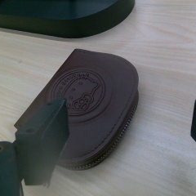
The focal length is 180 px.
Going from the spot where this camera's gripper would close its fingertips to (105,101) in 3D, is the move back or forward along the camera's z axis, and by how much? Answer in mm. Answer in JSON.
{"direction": "forward", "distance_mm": 36}

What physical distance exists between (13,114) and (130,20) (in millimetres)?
191

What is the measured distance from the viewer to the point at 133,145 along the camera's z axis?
148mm

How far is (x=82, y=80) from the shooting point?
0.164 metres

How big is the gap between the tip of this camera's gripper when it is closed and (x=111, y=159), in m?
0.057

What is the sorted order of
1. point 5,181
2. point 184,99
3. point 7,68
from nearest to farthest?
point 5,181, point 184,99, point 7,68

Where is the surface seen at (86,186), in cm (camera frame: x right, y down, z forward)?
(-0.8, 6.9, 13.9)

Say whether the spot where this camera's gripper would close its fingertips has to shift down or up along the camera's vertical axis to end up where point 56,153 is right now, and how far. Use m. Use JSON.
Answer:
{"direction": "down", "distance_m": 0.019}

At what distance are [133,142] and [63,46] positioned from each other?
0.165 metres

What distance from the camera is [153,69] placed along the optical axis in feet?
0.612

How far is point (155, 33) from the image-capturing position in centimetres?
21.7

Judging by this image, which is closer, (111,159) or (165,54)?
(111,159)

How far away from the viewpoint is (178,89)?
166 mm

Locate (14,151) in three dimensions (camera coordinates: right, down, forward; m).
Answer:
(-0.028, 0.018, 0.063)

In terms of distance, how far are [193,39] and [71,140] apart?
0.175 m

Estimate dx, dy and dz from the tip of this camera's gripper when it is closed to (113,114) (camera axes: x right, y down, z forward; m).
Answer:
(-0.006, 0.007, 0.028)

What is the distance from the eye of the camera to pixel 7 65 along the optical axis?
25.3cm

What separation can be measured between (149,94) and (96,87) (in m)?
0.053

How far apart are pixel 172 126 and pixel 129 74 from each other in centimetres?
5.9

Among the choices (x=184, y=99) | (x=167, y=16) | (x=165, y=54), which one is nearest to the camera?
(x=184, y=99)

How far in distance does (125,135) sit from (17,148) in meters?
0.104

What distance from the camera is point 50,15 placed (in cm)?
30.1

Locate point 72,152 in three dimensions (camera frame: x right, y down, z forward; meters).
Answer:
(-0.018, 0.039, 0.130)

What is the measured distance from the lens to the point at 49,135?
74 millimetres

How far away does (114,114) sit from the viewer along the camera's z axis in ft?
0.455

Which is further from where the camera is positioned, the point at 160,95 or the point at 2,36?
the point at 2,36

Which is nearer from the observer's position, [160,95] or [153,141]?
[153,141]
